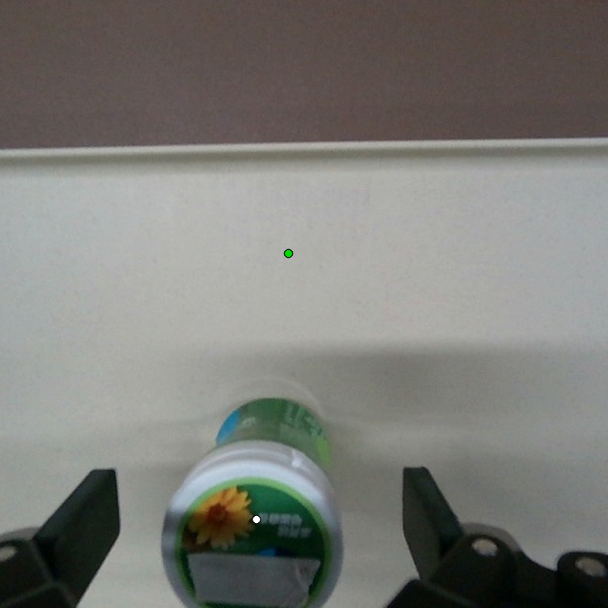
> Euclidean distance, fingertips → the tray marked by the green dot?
Around 10.2 cm to the tray marked by the green dot.
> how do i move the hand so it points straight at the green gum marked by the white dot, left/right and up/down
Needs 0.1 cm left and 0.8 cm down to point at the green gum marked by the white dot.
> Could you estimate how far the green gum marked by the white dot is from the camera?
About 14.2 cm from the camera.
